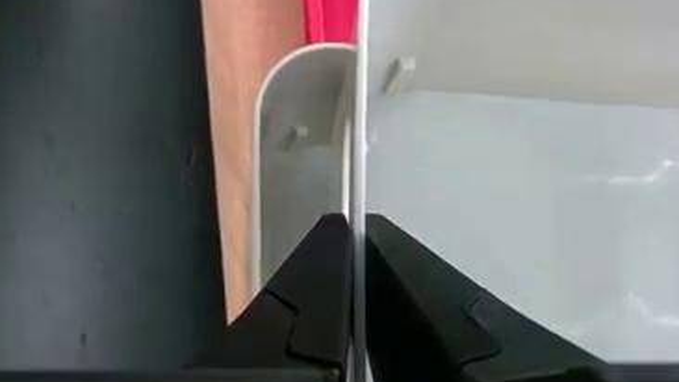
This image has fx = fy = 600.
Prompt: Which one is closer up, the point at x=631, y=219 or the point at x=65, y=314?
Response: The point at x=631, y=219 is in front.

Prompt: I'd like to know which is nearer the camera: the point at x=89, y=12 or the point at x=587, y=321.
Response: The point at x=587, y=321, it seems.

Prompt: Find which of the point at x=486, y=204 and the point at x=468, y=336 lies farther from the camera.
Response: The point at x=486, y=204, it's more distant.

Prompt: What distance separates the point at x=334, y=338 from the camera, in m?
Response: 0.066 m from the camera.

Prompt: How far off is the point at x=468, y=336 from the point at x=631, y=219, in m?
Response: Just about 0.150 m.

